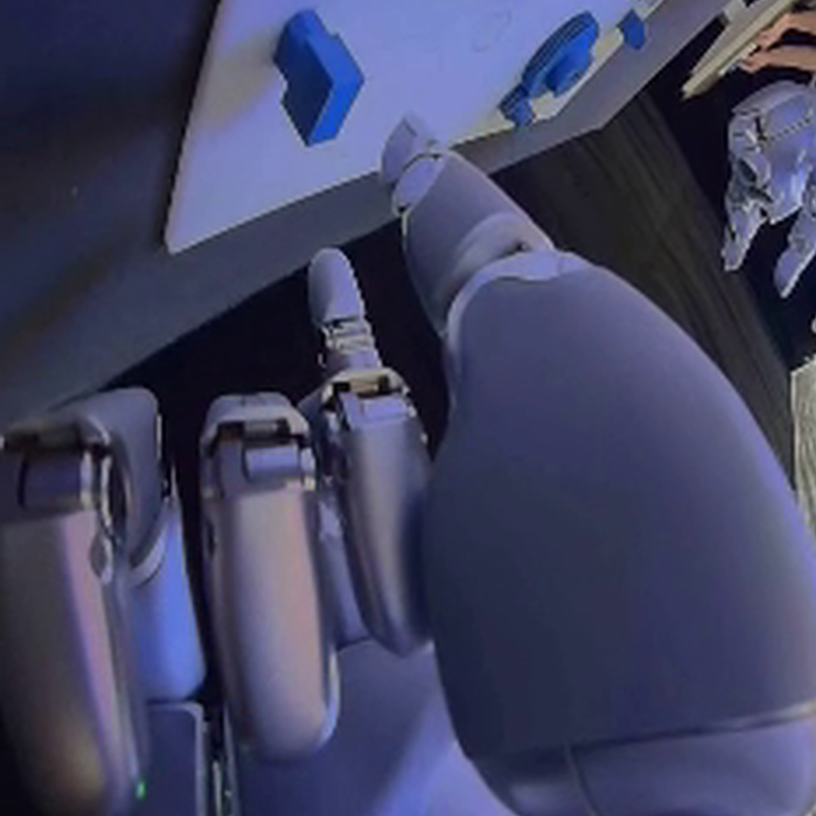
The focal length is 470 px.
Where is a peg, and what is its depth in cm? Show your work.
Pixel: (320, 75)
Edges: (288, 21), (341, 128)
Apparent size = √((341 - 288)² + (128 - 21)²) = 119 px
Physical size ≈ 3.0 cm
Distance = focal length · physical size / apparent size = 470 · 3.0 / 119 = 11.8 cm
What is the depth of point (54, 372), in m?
0.16
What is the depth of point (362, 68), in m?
0.16
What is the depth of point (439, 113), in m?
0.25
